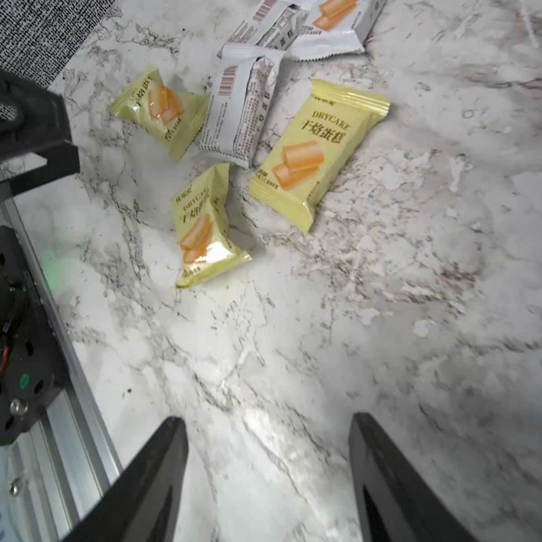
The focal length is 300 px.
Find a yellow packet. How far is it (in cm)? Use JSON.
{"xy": [340, 114], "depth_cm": 18.8}
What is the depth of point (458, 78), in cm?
18.3
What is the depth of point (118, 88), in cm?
33.3
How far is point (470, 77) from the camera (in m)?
0.180
